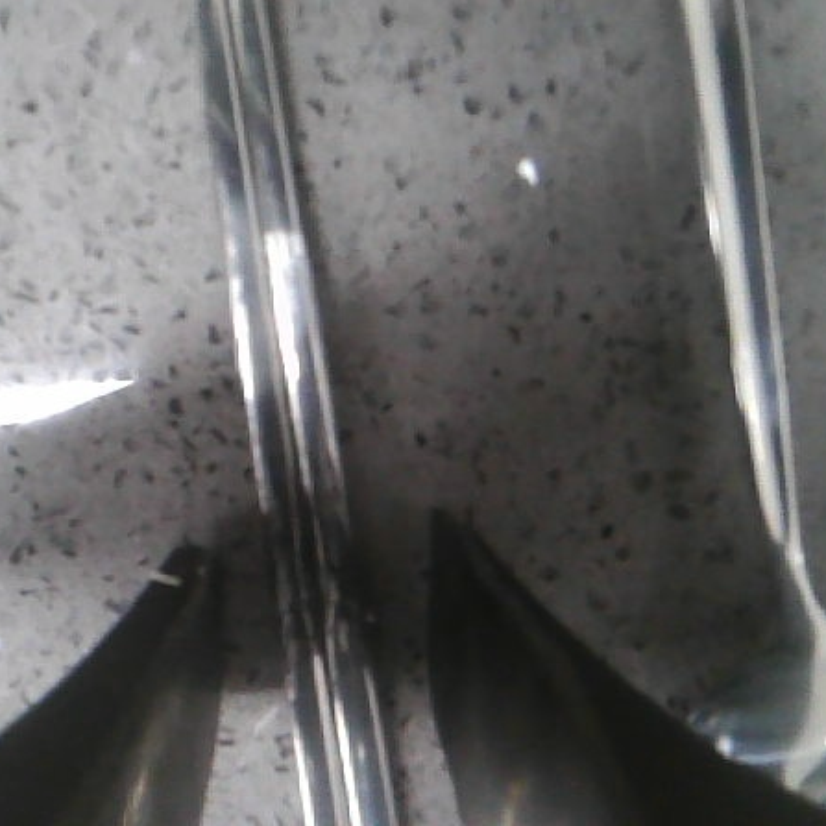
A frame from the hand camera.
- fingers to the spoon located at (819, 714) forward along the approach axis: 0.5 cm
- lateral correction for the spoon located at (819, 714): right
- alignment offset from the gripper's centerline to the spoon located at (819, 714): right 6.7 cm; down 2.0 cm
